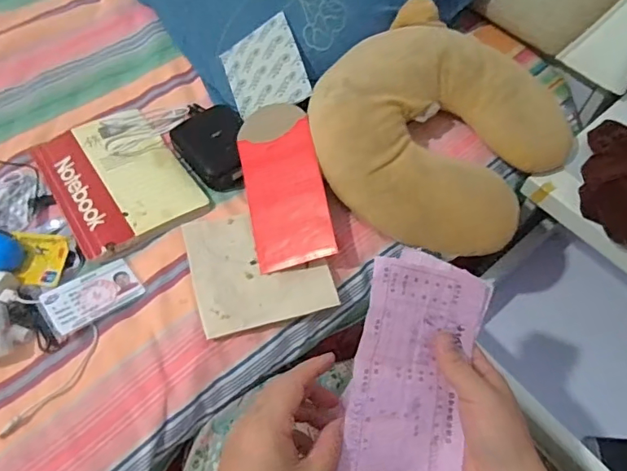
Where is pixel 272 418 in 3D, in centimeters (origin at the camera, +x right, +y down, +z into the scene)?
(-2.6, 11.4, 30.3)

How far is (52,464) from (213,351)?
16.5 centimetres

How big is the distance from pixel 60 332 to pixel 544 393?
57.6 cm

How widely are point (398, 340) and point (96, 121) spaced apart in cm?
47.3

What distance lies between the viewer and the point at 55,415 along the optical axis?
17.36 inches

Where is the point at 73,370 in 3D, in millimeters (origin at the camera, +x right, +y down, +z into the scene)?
(-226, 127, 458)

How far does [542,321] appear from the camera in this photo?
662 mm

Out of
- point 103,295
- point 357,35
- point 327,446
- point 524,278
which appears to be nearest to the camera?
point 327,446

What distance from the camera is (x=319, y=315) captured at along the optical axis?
0.514 meters

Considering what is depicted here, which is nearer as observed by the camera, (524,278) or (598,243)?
(598,243)

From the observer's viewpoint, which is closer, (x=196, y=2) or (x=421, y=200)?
(x=421, y=200)

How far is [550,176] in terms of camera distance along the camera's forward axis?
55.3 centimetres

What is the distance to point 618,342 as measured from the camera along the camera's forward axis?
651 mm

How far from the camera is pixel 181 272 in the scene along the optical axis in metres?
0.503

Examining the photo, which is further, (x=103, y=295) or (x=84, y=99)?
(x=84, y=99)

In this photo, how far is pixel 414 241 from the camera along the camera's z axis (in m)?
0.518

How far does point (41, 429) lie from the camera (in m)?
0.435

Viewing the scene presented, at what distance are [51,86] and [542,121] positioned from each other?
0.624 metres

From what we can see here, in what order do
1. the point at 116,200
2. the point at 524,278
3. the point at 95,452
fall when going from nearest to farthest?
the point at 95,452 < the point at 116,200 < the point at 524,278

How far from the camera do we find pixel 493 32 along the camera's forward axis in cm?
68.4

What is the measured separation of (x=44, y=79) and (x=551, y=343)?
775 mm

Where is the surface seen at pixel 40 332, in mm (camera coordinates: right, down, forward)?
(-262, 93, 467)

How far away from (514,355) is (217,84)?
1.724 ft
